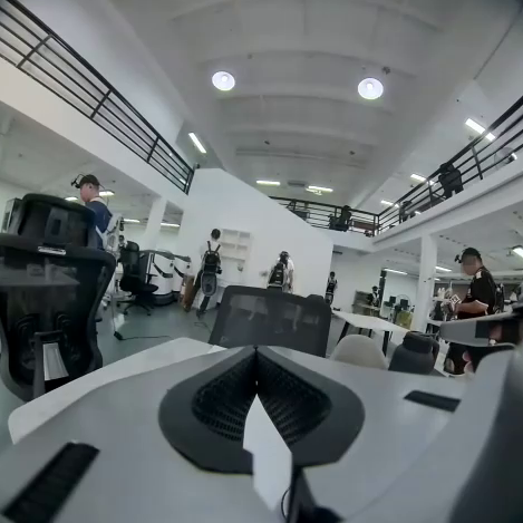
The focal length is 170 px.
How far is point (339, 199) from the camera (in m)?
5.751
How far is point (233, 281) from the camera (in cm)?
371.9
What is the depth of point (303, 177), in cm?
591.2
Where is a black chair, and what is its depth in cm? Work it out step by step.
Location: (270, 319)
Opposite edges: (217, 314), (329, 325)
Size in the image = √((329 - 217)² + (325 - 314)²) = 113 px
Real size ≈ 46.3 cm
Depth = focal length · real size / size in the image = 170 · 46.3 / 113 = 69.7 cm
